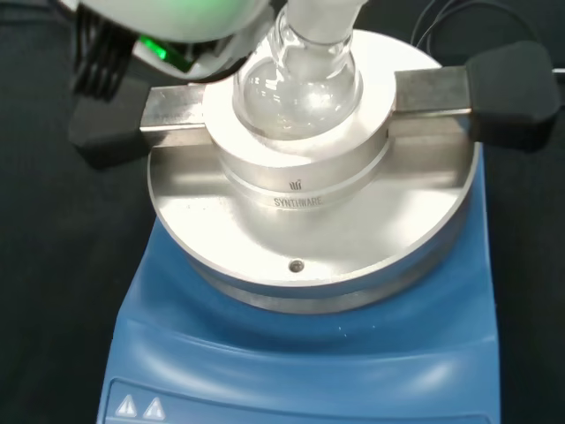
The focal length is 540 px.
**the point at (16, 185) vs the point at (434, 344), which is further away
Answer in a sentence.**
The point at (16, 185) is farther.

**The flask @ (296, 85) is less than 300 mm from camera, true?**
Yes

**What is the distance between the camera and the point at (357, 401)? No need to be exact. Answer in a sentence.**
It's 216 mm away.

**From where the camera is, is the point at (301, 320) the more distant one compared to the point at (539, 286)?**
No

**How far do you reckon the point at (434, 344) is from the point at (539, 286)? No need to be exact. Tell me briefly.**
Close to 94 mm.

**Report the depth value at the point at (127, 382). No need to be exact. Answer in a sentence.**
Its depth is about 234 mm.

